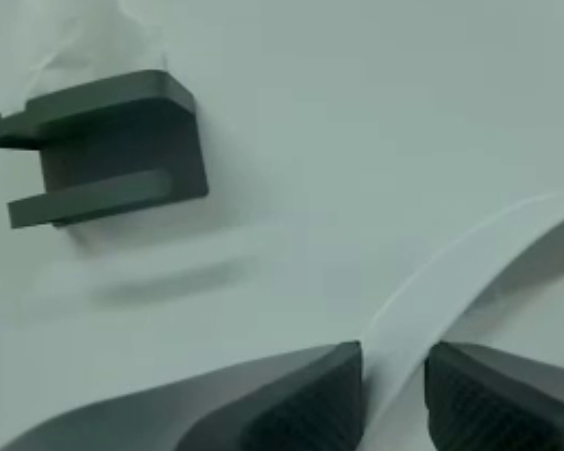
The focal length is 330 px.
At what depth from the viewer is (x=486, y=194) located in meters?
0.334

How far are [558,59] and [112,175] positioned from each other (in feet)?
1.839

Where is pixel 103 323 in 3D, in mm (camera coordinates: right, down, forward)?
(-195, 105, 357)

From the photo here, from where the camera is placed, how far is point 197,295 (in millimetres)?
351

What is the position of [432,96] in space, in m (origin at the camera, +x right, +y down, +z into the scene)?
(0.160, -0.143, 0.316)

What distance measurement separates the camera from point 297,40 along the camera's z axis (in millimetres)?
308

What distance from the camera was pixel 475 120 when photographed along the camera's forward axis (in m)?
0.319

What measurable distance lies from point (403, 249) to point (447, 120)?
6.13 inches

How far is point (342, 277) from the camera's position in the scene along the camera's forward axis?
349mm

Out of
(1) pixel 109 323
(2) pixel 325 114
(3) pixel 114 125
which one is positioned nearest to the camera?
(3) pixel 114 125

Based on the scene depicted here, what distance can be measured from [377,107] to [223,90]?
0.158 m

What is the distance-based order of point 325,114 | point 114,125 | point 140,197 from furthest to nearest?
1. point 325,114
2. point 114,125
3. point 140,197

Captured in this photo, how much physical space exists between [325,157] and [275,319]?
178 millimetres

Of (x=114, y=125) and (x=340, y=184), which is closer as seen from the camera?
(x=114, y=125)

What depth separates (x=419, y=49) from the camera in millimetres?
307

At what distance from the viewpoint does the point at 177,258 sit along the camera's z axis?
1.132ft

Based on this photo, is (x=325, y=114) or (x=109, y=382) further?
(x=109, y=382)

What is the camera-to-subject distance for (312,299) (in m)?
0.353

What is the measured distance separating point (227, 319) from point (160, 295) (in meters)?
0.073

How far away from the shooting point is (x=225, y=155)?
328 mm

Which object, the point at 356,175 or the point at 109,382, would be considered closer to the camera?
the point at 356,175

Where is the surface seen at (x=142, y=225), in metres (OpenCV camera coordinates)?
(-0.140, 0.002, 0.339)

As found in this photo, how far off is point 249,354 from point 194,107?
0.849 feet
